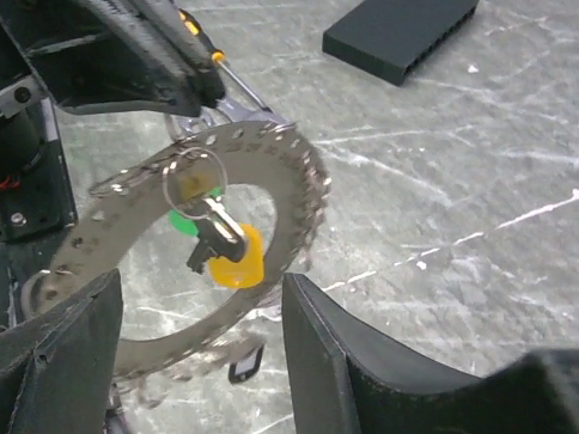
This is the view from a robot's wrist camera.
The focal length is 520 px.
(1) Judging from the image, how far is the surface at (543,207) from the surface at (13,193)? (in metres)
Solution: 0.470 m
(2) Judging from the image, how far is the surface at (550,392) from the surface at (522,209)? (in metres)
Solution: 0.470 m
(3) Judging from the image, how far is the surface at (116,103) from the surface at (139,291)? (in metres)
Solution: 0.274 m
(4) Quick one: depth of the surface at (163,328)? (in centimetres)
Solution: 39.2 cm
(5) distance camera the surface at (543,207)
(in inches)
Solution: 18.5 in
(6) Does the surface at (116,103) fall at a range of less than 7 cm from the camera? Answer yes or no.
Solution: no
